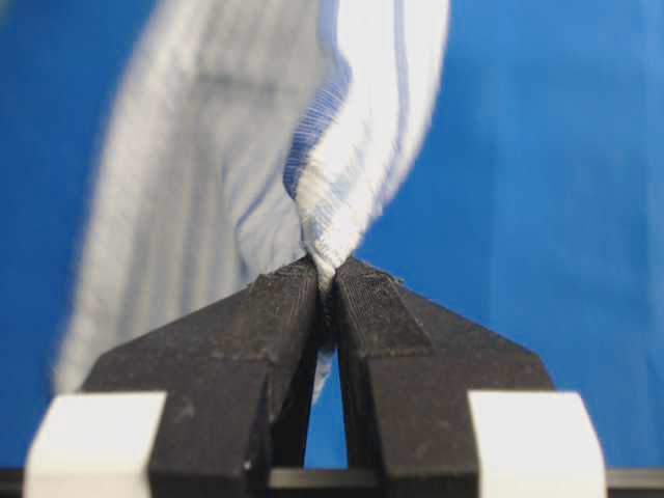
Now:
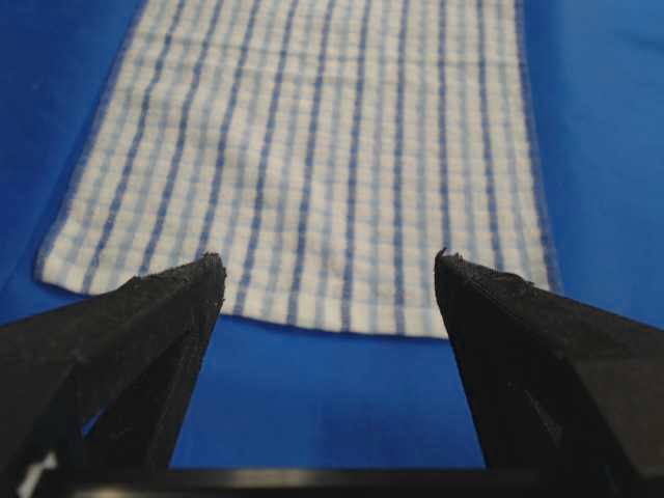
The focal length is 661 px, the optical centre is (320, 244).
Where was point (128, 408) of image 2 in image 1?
on the gripper
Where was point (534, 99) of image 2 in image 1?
out of view
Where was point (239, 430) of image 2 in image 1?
out of view
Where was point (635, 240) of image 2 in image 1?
out of view
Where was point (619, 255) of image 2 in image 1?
out of view
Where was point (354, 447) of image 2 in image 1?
out of view
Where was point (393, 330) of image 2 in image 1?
out of view
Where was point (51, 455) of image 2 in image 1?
on the gripper
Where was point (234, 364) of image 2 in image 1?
out of view
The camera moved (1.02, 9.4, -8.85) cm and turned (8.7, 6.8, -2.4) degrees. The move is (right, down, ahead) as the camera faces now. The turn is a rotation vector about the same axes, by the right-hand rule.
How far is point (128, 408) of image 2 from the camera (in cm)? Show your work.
Same point in image 1: it moves with the camera, so can't triangulate
Depth by eye ≈ 13.1 cm
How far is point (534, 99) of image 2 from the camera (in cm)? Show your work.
Same point in image 1: out of view, so can't triangulate
Depth by eye ≈ 41.4 cm
